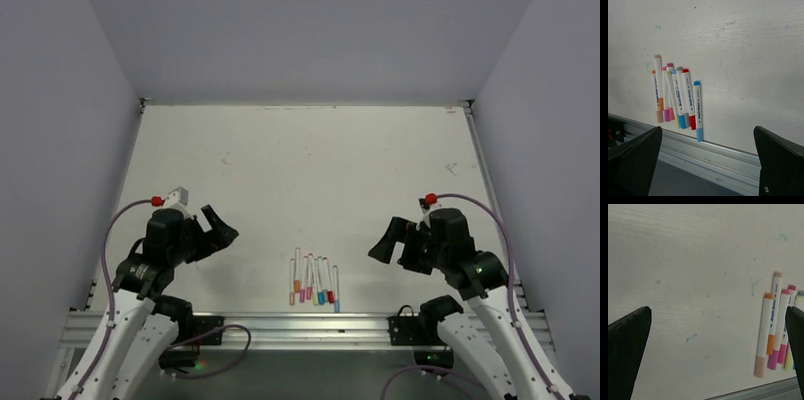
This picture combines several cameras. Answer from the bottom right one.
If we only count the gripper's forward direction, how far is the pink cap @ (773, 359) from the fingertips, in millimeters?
Roughly 53 mm.

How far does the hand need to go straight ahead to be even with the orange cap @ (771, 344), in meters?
It's 0.068 m.

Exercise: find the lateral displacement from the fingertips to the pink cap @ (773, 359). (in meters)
Best guess: 0.067 m to the right.

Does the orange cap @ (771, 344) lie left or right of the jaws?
That's right.

